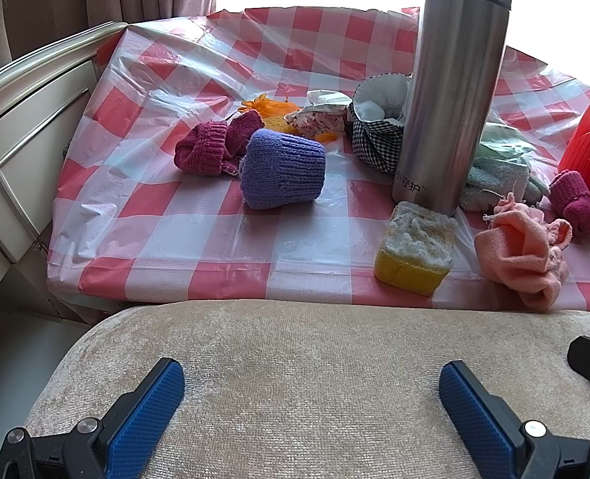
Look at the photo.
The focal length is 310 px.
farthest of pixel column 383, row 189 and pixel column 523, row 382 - pixel column 383, row 189
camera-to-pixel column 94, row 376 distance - 11.5 cm
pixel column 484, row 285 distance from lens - 19.8 cm
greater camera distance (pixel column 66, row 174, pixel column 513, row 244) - pixel column 66, row 174
